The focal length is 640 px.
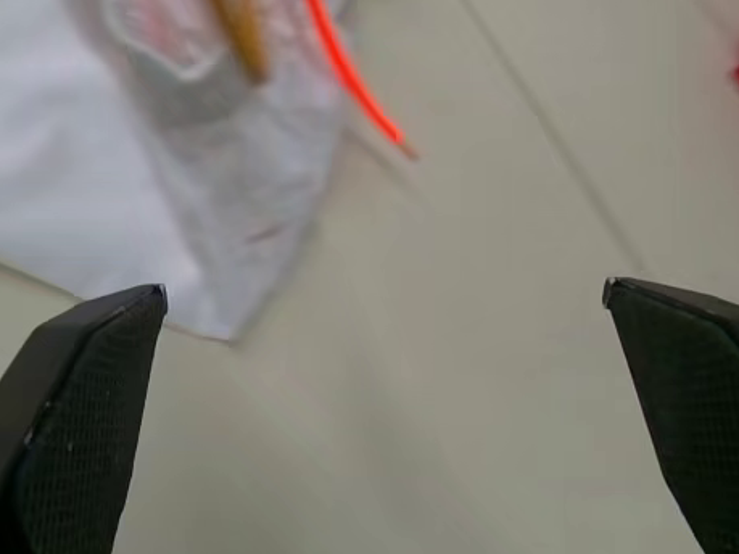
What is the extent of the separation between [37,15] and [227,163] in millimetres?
78

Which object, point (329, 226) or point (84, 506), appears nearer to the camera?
point (84, 506)

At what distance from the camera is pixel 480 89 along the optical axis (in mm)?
322

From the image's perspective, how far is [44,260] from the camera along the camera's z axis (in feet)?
0.574

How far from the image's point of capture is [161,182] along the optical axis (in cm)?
19.4

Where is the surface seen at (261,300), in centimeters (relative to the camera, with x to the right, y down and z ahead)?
(-3.7, 0.8, 21.7)

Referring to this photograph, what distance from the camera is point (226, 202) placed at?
0.682 ft

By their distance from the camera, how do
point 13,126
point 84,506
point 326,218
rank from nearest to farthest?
point 84,506
point 13,126
point 326,218

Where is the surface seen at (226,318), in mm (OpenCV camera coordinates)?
(-46, 13, 202)

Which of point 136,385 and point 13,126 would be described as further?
point 13,126

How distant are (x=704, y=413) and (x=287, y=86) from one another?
0.194m

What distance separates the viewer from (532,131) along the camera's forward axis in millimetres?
332

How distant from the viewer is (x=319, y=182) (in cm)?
23.6

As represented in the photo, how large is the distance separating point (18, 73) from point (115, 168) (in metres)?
0.044

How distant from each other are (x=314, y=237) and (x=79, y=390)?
0.177 metres

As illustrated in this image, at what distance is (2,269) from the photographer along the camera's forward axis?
0.565 feet

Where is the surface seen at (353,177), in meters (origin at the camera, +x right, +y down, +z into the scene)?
(-0.007, -0.041, 0.261)

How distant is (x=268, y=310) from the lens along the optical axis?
0.220 meters

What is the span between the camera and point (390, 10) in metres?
0.307

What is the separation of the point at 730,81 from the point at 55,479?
501 millimetres

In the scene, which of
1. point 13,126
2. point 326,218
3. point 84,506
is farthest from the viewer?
point 326,218

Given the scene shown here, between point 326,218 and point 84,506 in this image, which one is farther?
point 326,218

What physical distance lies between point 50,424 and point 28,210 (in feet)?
0.448
